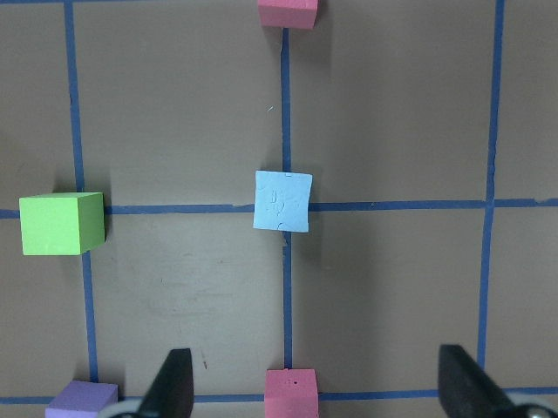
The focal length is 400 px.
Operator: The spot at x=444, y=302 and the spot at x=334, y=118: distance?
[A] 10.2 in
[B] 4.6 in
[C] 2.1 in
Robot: A
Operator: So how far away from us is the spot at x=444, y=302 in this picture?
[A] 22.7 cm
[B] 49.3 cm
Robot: B
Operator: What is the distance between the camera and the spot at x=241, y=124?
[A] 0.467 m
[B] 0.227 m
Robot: A
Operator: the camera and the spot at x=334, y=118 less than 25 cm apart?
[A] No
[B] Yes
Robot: A
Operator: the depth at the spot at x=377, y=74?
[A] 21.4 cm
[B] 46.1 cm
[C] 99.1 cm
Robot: B
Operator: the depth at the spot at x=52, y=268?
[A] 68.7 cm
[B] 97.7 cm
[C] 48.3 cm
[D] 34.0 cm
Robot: C
